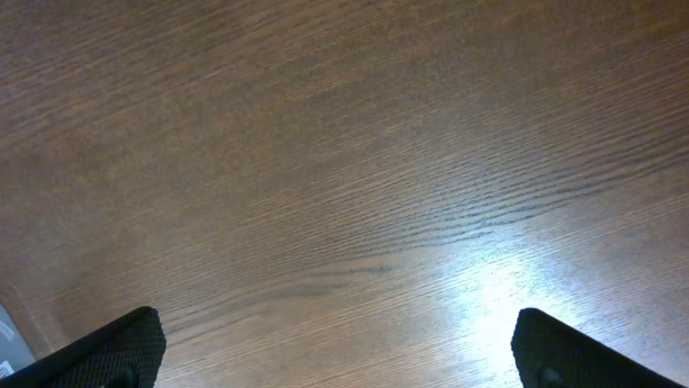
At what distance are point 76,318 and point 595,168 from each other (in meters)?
0.393

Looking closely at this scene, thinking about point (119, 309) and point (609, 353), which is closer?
point (609, 353)

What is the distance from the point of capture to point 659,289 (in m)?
0.281

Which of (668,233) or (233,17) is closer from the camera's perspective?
(233,17)

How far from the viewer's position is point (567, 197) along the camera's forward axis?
25.9 cm

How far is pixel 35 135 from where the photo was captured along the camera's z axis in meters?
0.235

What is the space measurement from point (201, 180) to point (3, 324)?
19.2cm

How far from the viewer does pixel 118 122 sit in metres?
0.235

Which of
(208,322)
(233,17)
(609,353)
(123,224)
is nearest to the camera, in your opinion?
(609,353)

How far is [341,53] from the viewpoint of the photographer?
0.230 meters

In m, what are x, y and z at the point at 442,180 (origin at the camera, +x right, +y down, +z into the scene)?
(0.067, -0.009, 0.253)

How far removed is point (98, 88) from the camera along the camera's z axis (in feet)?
0.752

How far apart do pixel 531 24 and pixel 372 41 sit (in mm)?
100

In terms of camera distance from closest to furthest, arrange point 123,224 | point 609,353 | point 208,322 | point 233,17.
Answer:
point 609,353 < point 233,17 < point 123,224 < point 208,322

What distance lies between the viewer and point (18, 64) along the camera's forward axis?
0.735 feet

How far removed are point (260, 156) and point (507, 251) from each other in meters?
0.189

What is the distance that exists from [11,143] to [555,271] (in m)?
0.392

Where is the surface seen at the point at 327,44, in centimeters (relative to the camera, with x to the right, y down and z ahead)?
(-1.1, -9.4, 22.8)

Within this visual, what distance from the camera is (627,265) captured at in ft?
0.901

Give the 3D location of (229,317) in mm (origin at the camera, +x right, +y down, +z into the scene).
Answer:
(-87, 94, 273)

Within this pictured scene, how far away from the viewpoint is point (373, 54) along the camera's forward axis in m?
0.231

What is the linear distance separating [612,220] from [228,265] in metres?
0.279

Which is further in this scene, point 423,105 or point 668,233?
point 668,233
